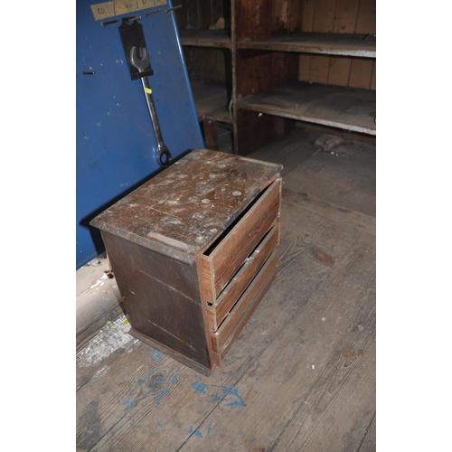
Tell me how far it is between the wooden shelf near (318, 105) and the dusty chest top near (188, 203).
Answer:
roughly 1.10 metres
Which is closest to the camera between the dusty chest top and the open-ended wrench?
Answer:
the dusty chest top
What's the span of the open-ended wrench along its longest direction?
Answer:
roughly 0.41 metres
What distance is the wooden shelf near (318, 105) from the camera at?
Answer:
roughly 2.12 metres
